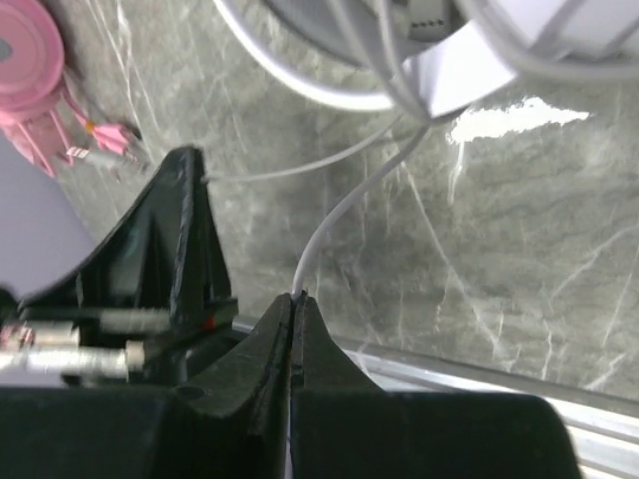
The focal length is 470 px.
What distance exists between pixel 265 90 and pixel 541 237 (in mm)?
164

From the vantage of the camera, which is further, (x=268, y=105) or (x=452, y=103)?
(x=268, y=105)

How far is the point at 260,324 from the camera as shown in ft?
0.38

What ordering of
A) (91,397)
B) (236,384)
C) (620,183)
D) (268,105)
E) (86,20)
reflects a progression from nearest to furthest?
(91,397)
(236,384)
(620,183)
(268,105)
(86,20)

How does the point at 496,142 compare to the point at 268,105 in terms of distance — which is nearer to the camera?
the point at 496,142

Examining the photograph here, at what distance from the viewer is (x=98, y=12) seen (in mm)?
339

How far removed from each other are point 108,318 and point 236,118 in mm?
146

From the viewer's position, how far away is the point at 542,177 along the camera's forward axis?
0.18 meters

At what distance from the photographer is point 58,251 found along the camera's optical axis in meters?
0.66

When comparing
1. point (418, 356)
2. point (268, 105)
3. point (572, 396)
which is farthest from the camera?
point (418, 356)

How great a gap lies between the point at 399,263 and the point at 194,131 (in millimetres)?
179

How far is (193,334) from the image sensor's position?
0.22 metres

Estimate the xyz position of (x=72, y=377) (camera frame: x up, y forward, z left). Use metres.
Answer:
(-0.070, 0.229, 0.124)

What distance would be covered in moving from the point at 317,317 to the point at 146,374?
0.12m

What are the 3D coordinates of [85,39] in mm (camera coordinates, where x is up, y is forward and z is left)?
(162, 373, 189)

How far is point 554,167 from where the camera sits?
180 millimetres

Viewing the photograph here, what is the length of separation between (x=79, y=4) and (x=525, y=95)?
1.111 ft

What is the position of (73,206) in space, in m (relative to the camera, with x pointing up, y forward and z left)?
(0.047, 0.652, 0.349)

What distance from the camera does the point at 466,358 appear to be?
27.1cm

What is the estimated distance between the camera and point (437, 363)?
29.2 cm

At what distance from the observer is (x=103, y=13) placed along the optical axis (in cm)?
33.6

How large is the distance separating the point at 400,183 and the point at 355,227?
0.05 metres

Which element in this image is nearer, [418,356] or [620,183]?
[620,183]
